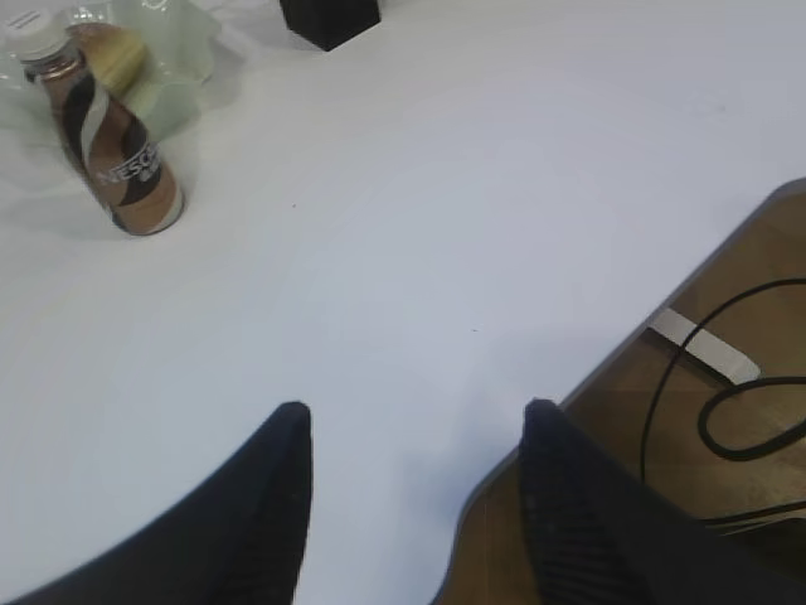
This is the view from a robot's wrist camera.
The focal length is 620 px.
Prompt: From the fingertips, how far forward (along the gripper axis) is the coffee bottle? Reply in plain English.
Response: 12.6 in in the pointing direction.

Prompt: How far is the coffee bottle displaced vertically from the end effector's aim, in the end effector frame? Reply in plain English.
Response: Target offset 0.3 in up.

Prompt: For alignment with the coffee bottle, what lateral step should the arm take? Reply in plain English.
Response: Something like 8.0 in to the left.

